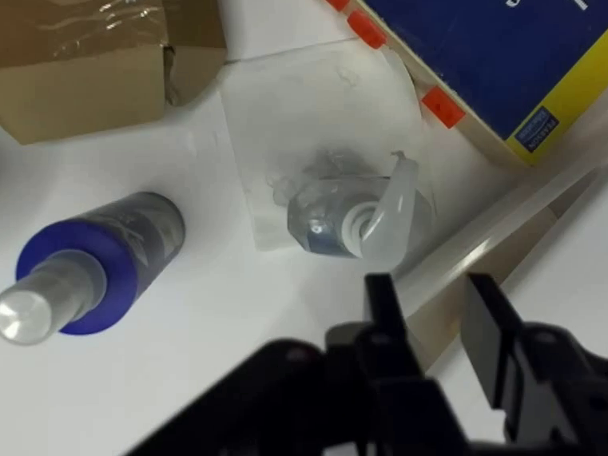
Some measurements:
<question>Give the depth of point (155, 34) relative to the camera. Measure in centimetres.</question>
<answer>It's about 31.2 cm away.</answer>
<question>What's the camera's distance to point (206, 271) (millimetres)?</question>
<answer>401 mm, roughly.</answer>
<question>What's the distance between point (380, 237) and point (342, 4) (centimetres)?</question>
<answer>The distance is about 18.8 cm.</answer>
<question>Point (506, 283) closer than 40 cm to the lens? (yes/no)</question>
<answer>yes</answer>
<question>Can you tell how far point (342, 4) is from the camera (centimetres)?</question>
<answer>It's roughly 35.7 cm from the lens.</answer>
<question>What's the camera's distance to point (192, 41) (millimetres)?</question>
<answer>Depth: 324 mm.</answer>
